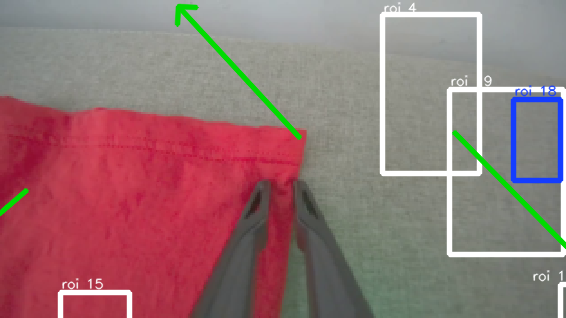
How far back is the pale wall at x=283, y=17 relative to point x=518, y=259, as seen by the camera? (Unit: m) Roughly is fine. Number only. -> 0.09
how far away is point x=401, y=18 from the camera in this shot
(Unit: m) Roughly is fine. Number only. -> 0.20
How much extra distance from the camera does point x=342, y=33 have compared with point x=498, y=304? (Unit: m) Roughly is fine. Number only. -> 0.11
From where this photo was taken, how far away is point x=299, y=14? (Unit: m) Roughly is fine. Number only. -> 0.20
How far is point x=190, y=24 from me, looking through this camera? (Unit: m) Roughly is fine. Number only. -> 0.22
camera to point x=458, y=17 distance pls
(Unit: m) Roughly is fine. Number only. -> 0.19
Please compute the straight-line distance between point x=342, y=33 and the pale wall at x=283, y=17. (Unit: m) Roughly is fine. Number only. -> 0.06
